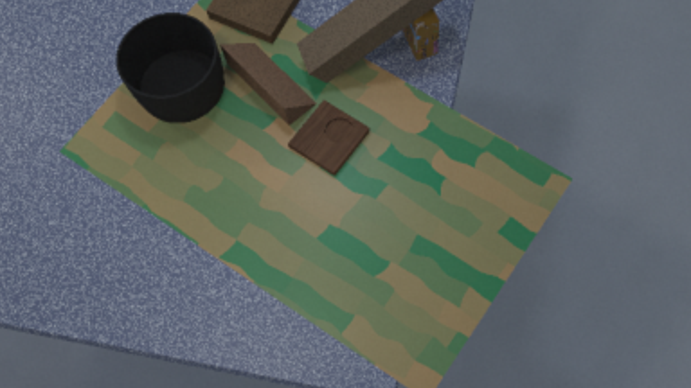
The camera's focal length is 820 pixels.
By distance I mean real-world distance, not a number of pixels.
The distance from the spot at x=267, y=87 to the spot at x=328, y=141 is 11 centimetres.
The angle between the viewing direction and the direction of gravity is 24°.
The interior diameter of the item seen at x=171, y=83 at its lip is 12 centimetres.
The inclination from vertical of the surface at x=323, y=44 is 59°.
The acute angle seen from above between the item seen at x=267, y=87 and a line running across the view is 48°.
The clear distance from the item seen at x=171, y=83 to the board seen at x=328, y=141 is 12 centimetres.
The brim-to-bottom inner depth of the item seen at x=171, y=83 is 7 centimetres.
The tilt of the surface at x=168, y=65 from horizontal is 1°.
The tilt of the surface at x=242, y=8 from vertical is 90°.
